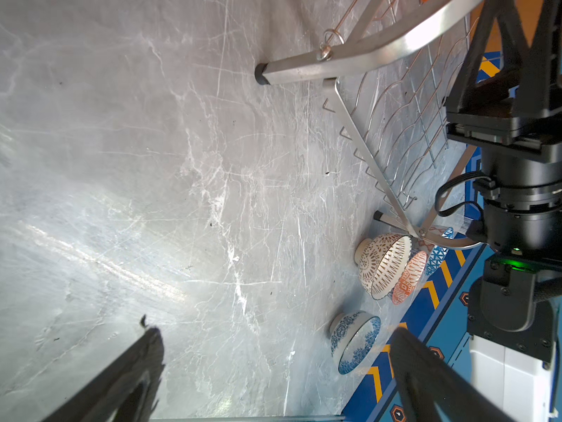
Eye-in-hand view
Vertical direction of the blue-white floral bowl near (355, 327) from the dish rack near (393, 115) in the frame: down
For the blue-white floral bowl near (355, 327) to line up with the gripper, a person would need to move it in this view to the left.
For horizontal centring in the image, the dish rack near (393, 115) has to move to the left.
